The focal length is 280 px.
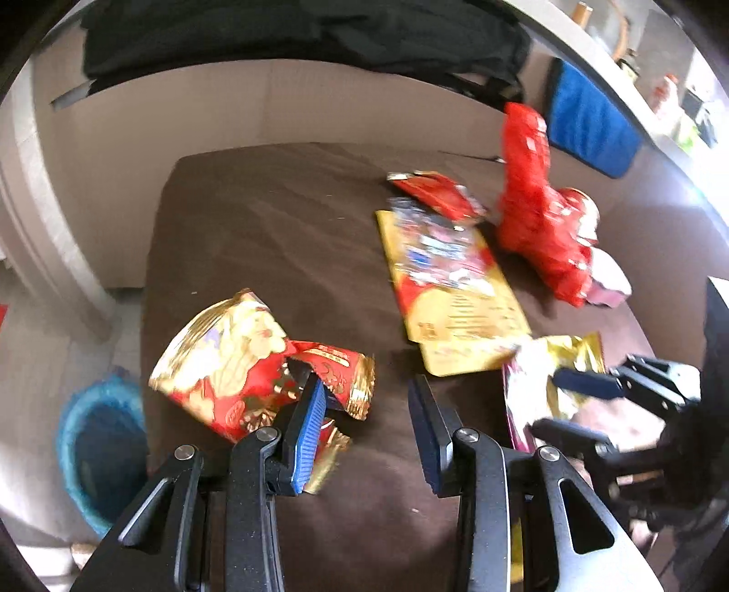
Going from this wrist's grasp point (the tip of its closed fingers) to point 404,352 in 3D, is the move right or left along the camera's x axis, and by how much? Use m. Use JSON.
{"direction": "right", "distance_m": 0.022}

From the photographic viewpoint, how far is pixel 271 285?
16.1cm

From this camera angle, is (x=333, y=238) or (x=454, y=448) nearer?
(x=454, y=448)

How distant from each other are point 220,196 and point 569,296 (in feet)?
1.025

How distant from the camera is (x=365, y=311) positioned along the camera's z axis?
0.546 feet

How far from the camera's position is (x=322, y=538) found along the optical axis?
92 millimetres

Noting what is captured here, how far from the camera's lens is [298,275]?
0.170 m

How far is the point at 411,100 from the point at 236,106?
25.4 cm

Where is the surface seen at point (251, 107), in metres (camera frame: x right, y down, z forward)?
(-0.162, -0.287, 0.300)

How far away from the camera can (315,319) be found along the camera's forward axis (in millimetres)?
156

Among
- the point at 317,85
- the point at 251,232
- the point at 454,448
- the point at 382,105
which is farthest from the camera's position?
the point at 382,105

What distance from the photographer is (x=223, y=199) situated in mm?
197

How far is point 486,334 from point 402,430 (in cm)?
8.8

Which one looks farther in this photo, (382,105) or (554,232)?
(382,105)

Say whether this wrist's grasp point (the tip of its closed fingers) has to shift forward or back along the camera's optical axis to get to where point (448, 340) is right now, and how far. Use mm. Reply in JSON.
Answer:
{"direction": "forward", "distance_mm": 32}

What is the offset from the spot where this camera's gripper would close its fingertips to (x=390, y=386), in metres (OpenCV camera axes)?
(0.013, 0.006, 0.012)

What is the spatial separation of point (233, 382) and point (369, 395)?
6.5 cm

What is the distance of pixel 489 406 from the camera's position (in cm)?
14.8

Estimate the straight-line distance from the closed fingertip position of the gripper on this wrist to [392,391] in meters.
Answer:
0.020

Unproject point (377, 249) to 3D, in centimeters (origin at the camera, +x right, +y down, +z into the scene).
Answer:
(0.9, -4.2, 20.0)

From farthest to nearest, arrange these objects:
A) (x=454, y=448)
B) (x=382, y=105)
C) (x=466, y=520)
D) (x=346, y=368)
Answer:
1. (x=382, y=105)
2. (x=346, y=368)
3. (x=454, y=448)
4. (x=466, y=520)

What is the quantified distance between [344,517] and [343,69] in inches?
17.80

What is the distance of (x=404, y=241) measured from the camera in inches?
8.23

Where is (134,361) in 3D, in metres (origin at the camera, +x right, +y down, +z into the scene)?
(-0.598, 0.138, 0.535)

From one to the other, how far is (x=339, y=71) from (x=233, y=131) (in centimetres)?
17.8

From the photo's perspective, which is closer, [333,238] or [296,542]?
[296,542]

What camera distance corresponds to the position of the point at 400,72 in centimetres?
28.1
